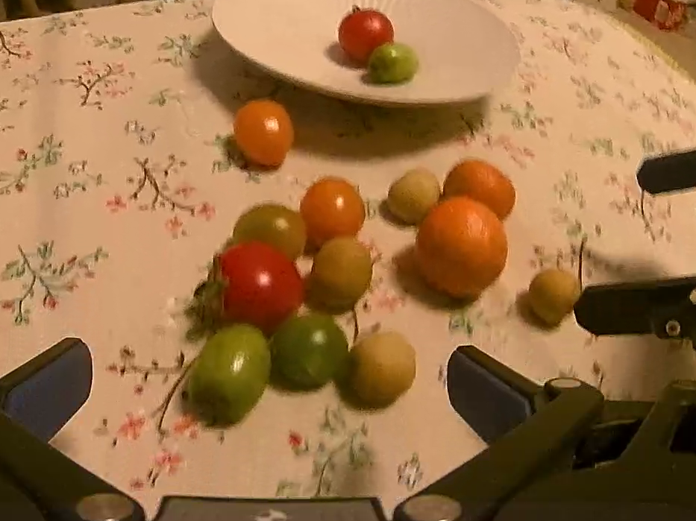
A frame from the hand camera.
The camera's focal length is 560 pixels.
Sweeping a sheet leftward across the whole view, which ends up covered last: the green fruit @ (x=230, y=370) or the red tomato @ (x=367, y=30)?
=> The green fruit.
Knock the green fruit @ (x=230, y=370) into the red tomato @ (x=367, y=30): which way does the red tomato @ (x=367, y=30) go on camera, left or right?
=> Right.
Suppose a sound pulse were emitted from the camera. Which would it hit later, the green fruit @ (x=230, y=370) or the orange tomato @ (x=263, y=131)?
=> The orange tomato.
